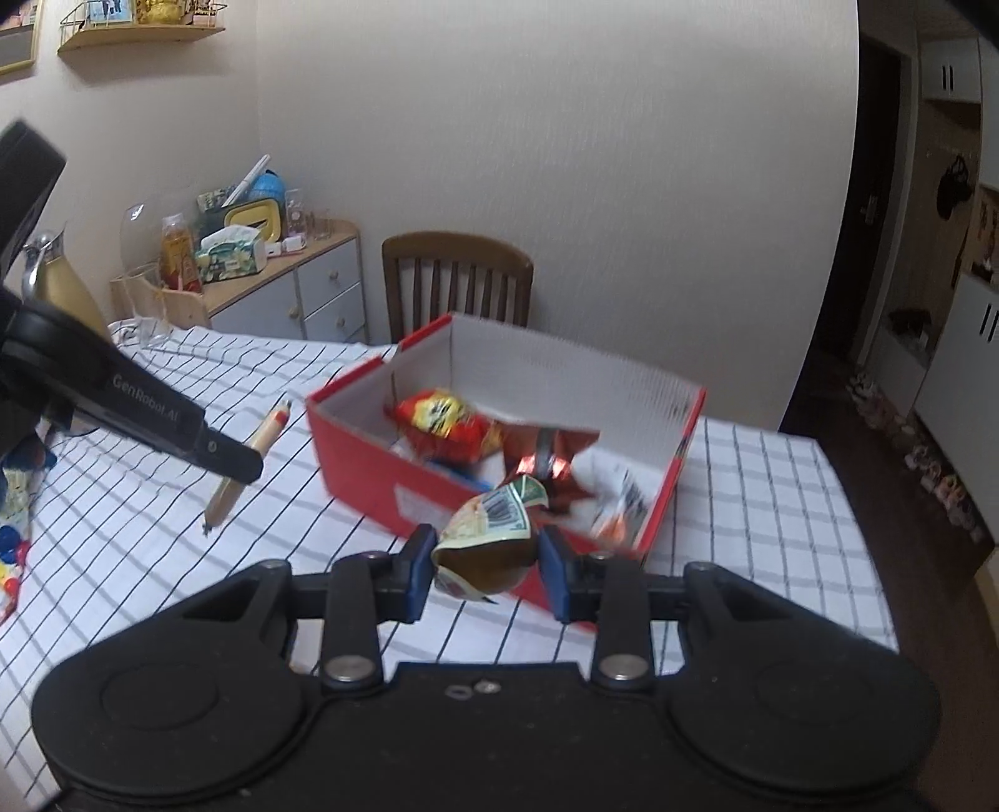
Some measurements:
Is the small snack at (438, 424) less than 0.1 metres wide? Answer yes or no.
Yes
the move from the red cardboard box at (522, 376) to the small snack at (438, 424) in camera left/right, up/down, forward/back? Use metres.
left by 0.081, then down by 0.051, then back by 0.059
